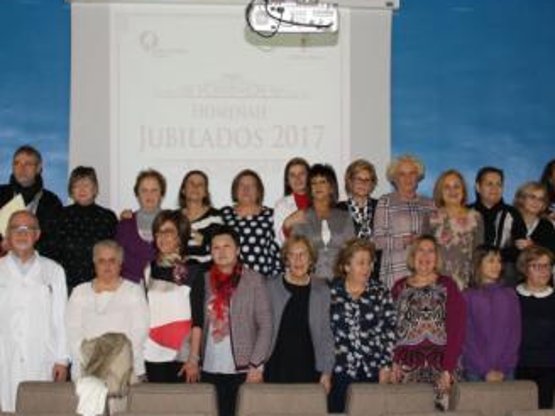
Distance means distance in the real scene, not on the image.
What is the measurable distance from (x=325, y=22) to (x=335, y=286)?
1.56m

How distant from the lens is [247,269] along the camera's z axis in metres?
5.49

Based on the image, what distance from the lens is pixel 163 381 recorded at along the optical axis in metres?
5.63

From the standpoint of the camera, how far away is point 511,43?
9.33m

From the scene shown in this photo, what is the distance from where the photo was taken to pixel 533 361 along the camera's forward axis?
5.67 metres

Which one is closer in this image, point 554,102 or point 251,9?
point 251,9

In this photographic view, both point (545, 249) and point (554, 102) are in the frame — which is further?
point (554, 102)

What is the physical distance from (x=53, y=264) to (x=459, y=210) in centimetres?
248

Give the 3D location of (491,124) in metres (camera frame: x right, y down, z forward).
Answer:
(1.96, -0.77, 9.34)

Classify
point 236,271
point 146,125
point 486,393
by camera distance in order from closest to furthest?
point 486,393, point 236,271, point 146,125

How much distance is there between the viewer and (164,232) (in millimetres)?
5658

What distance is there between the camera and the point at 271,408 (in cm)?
409

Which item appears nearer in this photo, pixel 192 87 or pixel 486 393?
pixel 486 393

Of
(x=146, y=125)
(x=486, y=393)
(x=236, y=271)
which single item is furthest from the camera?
(x=146, y=125)

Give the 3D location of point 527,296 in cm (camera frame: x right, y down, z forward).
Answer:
(138, 49, 569)

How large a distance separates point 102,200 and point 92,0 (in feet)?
5.57

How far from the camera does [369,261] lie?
213 inches

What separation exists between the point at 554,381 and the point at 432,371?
2.57ft

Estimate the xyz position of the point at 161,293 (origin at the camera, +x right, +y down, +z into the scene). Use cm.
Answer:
(-64, 47, 558)

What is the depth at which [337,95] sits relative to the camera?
8799 mm

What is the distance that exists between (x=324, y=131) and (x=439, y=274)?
3401 millimetres

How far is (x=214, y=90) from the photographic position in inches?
342

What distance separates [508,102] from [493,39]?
591mm
